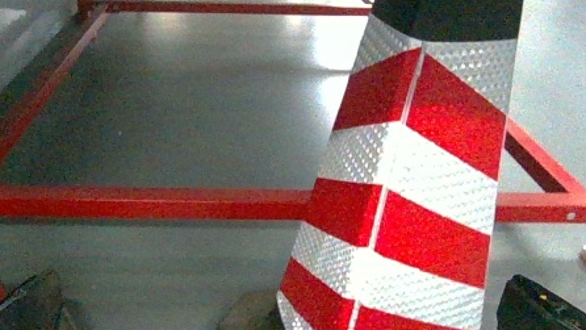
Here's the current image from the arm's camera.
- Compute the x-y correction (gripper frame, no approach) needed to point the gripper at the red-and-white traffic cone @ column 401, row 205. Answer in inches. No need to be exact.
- right 6 in / down 8 in
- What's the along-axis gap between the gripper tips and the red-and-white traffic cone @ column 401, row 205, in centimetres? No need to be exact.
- about 34 cm
